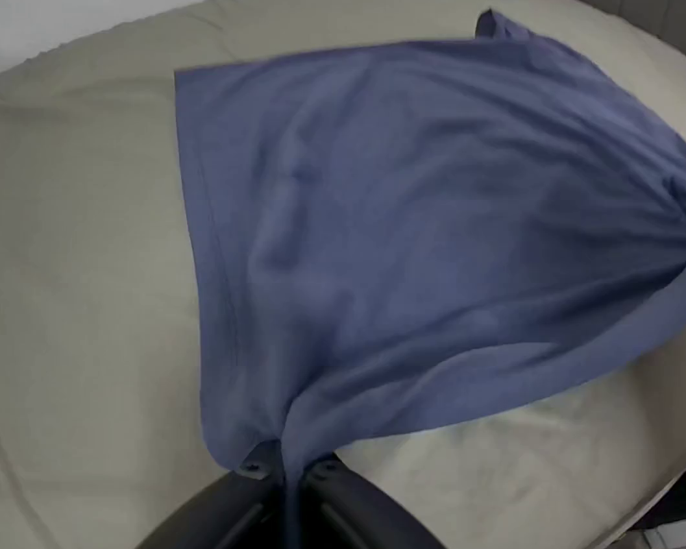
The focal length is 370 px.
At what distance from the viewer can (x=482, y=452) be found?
184 millimetres

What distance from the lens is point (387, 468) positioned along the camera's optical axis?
178 mm

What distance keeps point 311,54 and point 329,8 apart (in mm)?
296

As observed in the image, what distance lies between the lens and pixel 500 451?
0.18 metres

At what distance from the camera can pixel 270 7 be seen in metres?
0.62

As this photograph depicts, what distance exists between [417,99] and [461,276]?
0.718ft

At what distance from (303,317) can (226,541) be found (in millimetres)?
152

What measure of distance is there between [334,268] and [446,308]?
0.238 feet

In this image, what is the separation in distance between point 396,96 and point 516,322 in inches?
10.27

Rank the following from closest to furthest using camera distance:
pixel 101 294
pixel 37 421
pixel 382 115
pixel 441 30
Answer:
pixel 37 421
pixel 101 294
pixel 382 115
pixel 441 30

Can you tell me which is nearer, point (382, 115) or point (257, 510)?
point (257, 510)

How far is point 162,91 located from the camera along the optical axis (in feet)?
1.27

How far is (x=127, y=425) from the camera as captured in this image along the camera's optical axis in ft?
0.58

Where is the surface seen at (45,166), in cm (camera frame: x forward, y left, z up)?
(31.1, 32.9, 12.7)

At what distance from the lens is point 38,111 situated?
1.308 ft

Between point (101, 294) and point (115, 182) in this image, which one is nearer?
point (101, 294)

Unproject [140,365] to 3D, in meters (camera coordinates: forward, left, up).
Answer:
(0.199, 0.123, -0.056)

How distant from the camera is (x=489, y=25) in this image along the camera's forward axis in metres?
0.45

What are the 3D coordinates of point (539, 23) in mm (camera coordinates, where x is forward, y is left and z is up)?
(629, -454, 550)

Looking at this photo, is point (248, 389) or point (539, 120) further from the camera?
point (539, 120)

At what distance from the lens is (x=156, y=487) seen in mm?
160

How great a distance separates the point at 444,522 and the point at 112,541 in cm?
18.1

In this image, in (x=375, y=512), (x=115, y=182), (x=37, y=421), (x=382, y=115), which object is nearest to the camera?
(x=375, y=512)
